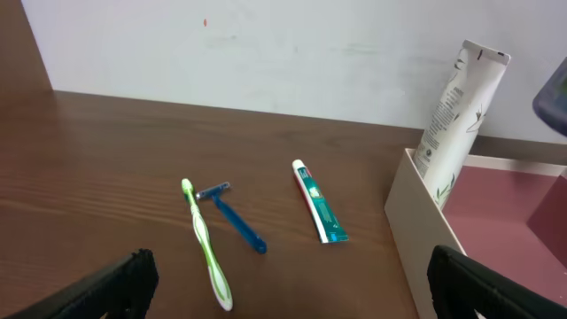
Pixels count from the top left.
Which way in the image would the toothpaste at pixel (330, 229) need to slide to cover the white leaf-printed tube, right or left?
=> Right.
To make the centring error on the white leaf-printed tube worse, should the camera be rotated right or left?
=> Left.
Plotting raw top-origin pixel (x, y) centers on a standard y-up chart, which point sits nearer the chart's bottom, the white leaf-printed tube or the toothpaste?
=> The white leaf-printed tube.
